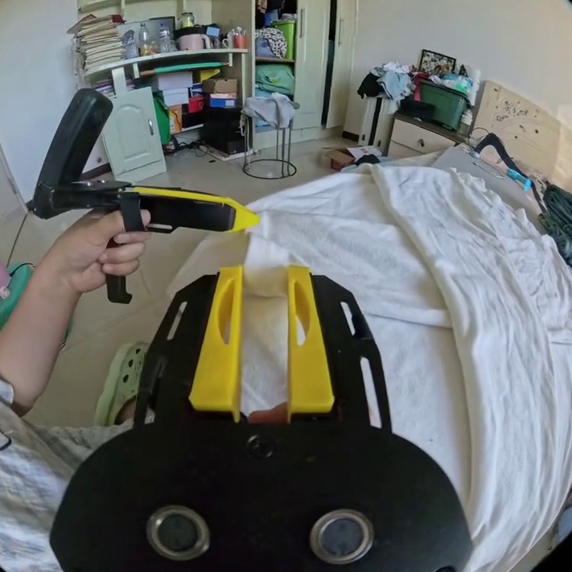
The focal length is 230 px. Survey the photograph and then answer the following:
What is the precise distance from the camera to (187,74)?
128.8 centimetres

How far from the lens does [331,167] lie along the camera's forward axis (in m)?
1.704

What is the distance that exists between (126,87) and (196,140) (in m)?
1.036

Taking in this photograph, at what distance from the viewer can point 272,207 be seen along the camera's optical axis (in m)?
0.263

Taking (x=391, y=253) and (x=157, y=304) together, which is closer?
(x=391, y=253)

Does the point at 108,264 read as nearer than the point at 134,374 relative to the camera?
Yes

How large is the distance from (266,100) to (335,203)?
4.464 feet

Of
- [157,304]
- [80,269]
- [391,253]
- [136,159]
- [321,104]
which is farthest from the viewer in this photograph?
[321,104]

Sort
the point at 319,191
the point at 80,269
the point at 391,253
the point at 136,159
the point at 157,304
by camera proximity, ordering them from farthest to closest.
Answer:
the point at 136,159 > the point at 157,304 > the point at 319,191 > the point at 391,253 > the point at 80,269

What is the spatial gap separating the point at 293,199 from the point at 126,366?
581mm

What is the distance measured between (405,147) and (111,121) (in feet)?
7.395

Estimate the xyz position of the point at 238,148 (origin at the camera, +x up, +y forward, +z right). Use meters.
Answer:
(1.196, 1.724, -0.396)

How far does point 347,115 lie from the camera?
218.7cm

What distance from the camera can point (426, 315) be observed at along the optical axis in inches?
6.92

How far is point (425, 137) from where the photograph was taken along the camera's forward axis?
1.347 metres

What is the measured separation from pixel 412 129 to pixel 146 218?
204.5 centimetres

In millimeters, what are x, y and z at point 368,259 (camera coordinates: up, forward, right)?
(25, 212, 81)

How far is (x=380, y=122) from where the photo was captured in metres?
1.591

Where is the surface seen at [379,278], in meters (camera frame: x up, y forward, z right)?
(0.006, 0.201, 0.086)

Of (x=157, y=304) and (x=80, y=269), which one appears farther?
(x=157, y=304)

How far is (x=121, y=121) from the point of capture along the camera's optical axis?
1050 millimetres

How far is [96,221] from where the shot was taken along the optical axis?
0.141 metres

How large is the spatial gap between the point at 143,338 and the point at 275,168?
151.3 centimetres
